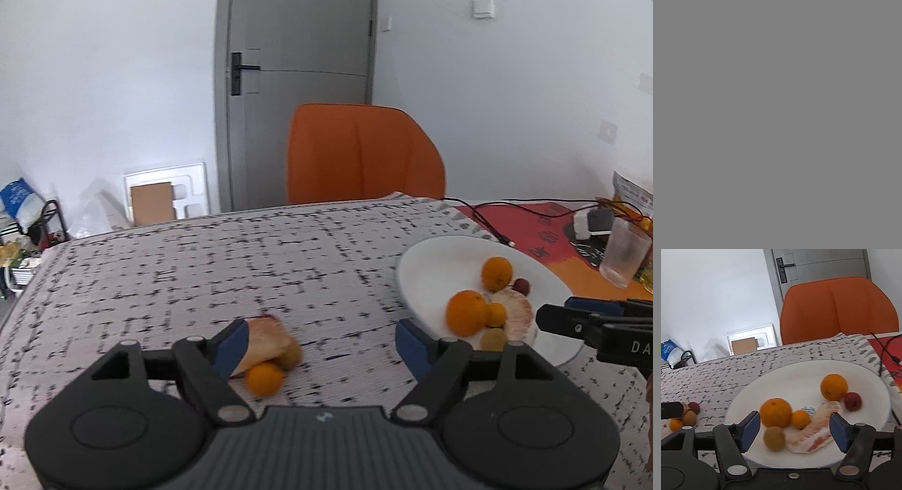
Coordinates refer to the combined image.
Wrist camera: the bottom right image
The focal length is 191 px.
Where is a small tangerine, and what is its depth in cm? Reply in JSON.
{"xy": [800, 419], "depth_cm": 22.1}
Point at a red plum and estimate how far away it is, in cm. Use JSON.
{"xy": [852, 401], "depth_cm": 22.7}
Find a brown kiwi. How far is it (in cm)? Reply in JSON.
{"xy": [774, 439], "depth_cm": 19.7}
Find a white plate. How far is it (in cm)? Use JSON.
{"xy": [865, 377], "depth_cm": 24.9}
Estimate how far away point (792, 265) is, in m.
1.460
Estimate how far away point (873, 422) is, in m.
0.181
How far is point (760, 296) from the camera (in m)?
1.595
